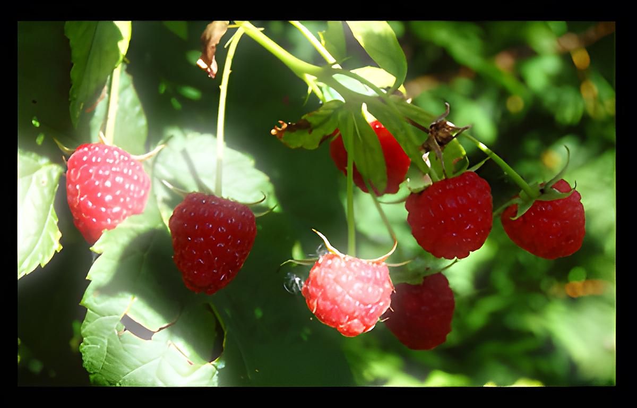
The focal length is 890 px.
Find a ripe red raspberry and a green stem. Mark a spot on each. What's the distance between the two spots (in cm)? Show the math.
Ripe red raspberry: pixel (210, 239), depth ≈ 18.2 cm
Green stem: pixel (222, 111), depth ≈ 19.0 cm
Difference across the image ≈ 2.7 cm
Depth difference = 19.0 - 18.2 = 0.8 cm
Straight-line distance = sqrt(difference across the image^2 + depth difference^2) = sqrt(2.7^2 + 0.8^2) = 2.8 cm
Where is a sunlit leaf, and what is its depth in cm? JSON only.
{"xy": [147, 305], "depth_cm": 20.1}
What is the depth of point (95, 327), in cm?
19.6
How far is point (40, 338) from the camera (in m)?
0.222
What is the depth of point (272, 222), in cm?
22.3
